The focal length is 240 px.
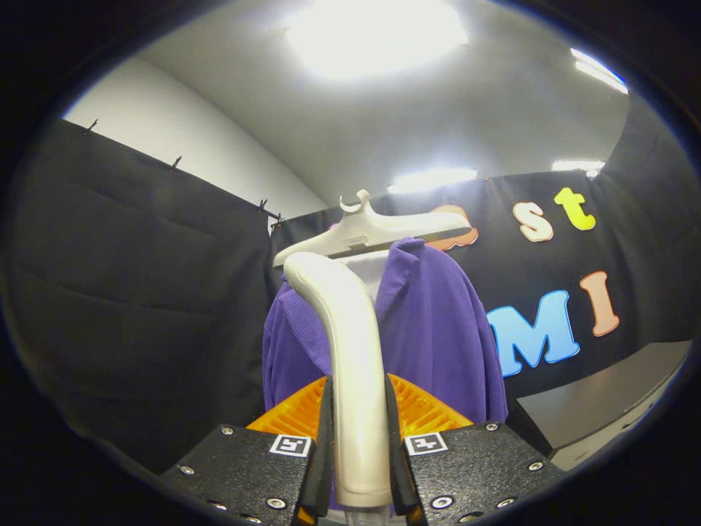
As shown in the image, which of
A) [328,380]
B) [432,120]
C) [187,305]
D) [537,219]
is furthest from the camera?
[432,120]

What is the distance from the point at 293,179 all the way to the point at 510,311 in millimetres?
2601

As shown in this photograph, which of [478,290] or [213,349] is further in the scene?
[478,290]

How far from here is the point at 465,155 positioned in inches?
90.09

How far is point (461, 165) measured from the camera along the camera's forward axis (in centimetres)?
245.6

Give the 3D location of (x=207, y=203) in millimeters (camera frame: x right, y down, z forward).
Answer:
(-659, -321, 936)

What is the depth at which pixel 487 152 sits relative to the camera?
215.4 cm

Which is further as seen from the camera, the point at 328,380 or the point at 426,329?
the point at 426,329

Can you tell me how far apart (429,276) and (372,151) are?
247.7 centimetres

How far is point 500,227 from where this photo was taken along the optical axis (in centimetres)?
85.8

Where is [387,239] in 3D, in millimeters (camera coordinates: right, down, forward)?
(60, -45, 384)

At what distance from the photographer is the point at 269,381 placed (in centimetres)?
32.9

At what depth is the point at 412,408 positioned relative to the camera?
8.5 centimetres

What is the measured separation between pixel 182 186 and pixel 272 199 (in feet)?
4.17

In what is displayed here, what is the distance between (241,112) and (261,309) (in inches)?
80.33

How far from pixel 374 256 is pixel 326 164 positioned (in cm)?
253.6

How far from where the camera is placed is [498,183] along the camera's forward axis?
3.132 ft

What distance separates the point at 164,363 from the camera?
519mm

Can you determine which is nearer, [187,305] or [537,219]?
[187,305]

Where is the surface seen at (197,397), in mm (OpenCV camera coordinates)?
(-531, 518, 564)

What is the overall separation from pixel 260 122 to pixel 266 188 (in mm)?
802

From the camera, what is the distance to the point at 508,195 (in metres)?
0.90

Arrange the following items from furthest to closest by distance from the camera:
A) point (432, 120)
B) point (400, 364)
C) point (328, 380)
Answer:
point (432, 120)
point (400, 364)
point (328, 380)
